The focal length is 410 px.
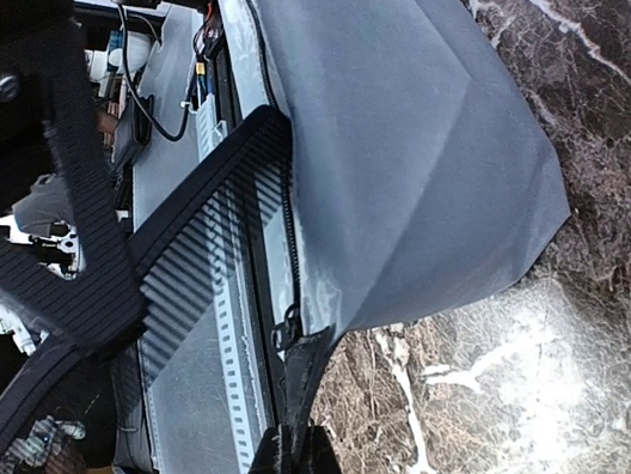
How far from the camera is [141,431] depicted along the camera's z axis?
80.4cm

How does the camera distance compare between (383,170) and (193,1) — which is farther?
(193,1)

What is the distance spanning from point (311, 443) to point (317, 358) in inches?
0.75

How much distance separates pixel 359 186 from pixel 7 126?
0.090m

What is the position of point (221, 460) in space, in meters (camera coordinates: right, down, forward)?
(-0.094, 0.230, 0.372)

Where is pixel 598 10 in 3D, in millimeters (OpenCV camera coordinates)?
(110, -86, 115)

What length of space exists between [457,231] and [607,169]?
71 millimetres

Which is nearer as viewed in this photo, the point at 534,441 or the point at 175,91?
the point at 534,441

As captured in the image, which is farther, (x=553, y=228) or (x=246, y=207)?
(x=553, y=228)

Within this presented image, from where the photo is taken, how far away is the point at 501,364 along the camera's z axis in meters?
0.153

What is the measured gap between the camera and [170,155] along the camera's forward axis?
53.7 cm

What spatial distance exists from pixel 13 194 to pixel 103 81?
130.9 centimetres

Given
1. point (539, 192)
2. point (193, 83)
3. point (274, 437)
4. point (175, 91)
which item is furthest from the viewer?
point (175, 91)

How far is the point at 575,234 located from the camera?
0.130 metres

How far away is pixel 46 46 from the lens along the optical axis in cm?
7.8

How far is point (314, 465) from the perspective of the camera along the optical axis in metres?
0.074

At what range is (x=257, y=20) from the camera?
0.392ft

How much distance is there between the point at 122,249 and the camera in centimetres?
7.9

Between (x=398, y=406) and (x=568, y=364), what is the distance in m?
0.094

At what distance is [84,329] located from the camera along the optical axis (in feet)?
0.228

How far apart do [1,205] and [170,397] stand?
49.5cm

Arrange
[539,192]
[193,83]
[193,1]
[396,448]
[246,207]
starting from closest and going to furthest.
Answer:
1. [246,207]
2. [539,192]
3. [396,448]
4. [193,1]
5. [193,83]

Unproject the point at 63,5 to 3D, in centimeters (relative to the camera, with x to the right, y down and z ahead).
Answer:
(-6.4, -6.0, 8.0)
